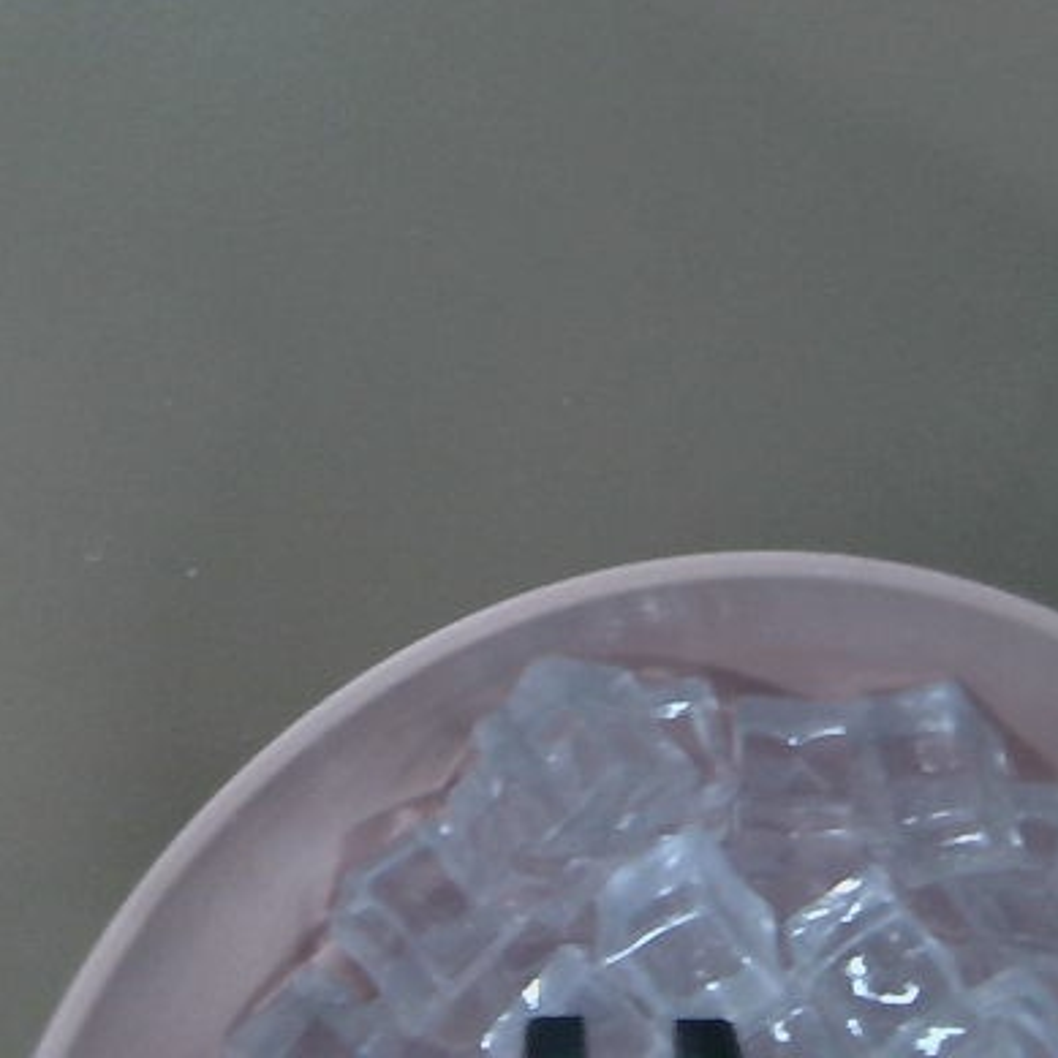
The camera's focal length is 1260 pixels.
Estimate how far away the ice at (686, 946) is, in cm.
18.5
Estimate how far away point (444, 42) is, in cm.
29.1
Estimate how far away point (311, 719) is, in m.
0.197
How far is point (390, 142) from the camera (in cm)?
28.3
